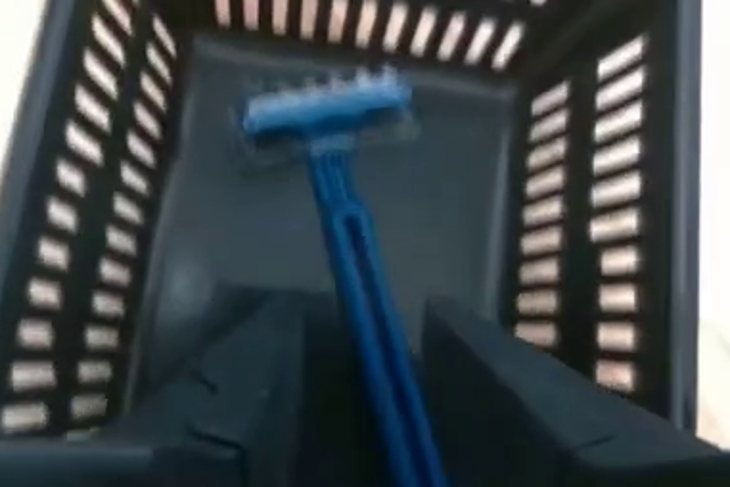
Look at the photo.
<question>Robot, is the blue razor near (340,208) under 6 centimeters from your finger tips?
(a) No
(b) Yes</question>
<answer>(b) Yes</answer>
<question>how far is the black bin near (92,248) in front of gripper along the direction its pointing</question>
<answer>0.014 meters</answer>
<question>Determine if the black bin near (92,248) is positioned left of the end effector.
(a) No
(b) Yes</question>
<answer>(b) Yes</answer>
